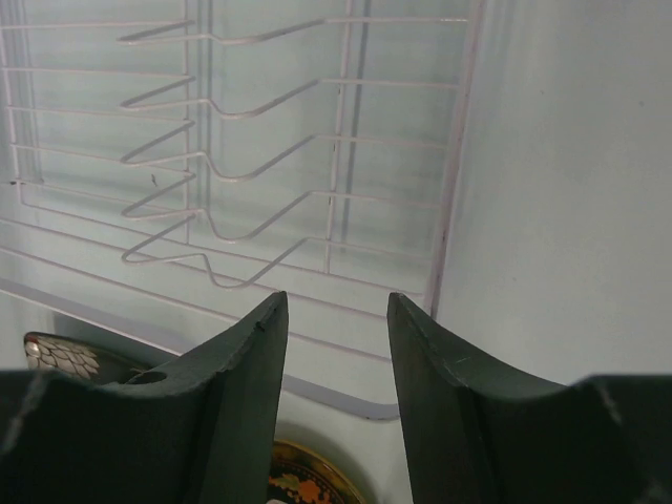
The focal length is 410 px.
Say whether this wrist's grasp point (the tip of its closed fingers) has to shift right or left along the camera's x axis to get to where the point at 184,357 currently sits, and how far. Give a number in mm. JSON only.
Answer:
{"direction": "left", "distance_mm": 33}

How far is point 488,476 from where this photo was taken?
5.9 cm

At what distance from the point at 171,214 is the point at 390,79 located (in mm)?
192

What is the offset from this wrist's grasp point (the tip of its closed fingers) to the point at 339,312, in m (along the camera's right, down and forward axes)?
(0.000, 0.022, 0.127)

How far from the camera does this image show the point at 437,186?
0.234m

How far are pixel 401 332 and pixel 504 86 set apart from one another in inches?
6.16

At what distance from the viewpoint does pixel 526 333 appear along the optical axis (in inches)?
9.11

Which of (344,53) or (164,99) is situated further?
(164,99)

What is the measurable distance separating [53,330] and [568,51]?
19.31 inches

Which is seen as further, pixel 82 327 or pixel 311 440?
pixel 82 327

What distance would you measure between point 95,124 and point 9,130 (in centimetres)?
11.3

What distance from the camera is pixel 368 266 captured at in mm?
261

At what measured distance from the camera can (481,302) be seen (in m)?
0.238

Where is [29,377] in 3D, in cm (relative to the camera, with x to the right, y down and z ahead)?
(-2.7, 1.1, 3.6)

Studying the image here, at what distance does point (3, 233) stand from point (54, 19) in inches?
8.63

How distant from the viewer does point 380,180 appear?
0.246 meters

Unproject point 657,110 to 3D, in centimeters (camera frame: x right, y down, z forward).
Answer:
(14.6, -6.6, 18.7)

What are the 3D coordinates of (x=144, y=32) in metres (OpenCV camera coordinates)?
(-0.141, -0.160, 0.292)

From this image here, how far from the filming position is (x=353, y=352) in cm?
27.6

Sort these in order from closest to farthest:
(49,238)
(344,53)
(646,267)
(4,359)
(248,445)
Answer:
(248,445) → (646,267) → (344,53) → (49,238) → (4,359)

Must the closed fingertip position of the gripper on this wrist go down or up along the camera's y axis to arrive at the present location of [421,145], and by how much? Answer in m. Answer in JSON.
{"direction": "up", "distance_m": 0.079}

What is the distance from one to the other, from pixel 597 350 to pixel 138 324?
348 mm

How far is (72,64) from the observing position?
1.067 feet

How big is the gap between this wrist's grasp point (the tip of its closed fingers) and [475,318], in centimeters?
12.4

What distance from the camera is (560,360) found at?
0.227 m

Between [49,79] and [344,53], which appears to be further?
[49,79]

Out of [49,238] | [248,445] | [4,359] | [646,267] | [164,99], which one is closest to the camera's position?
[248,445]
